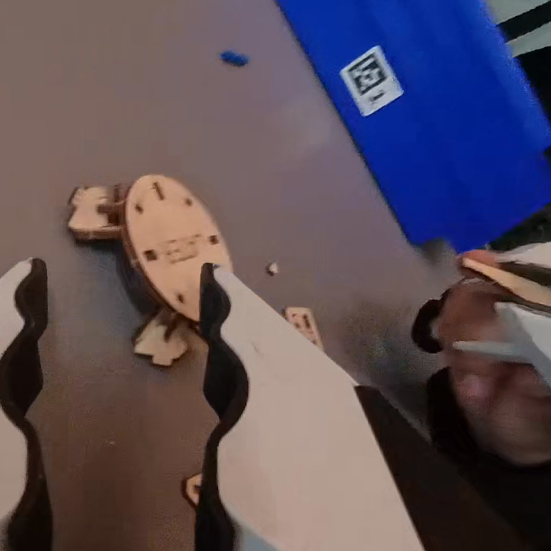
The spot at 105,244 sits 197 millimetres from the camera.
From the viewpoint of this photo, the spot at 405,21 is 439 millimetres away.
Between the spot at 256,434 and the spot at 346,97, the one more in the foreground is the spot at 256,434.
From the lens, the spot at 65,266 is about 177 millimetres away.
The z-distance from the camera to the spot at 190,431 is 198 millimetres.
